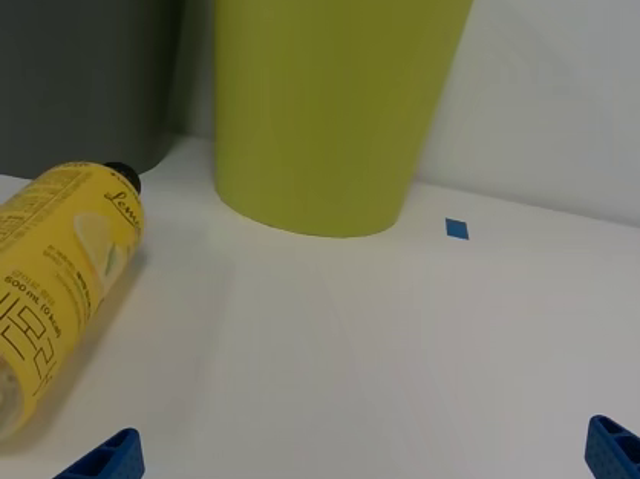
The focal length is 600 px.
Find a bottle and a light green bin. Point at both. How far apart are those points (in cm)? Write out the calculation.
Bottle: at (60, 245), depth ≈ 25.5 cm
Light green bin: at (336, 35), depth ≈ 37.2 cm
Difference in the image plane ≈ 17.5 cm
Depth difference = 37.2 − 25.5 = 11.7 cm
Straight-line distance = √(difference in the image plane² + depth difference²) = √(17.5² + 11.7²) = 21.1 cm
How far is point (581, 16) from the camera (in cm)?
53.2
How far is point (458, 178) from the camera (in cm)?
61.1
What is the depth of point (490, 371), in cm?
34.0
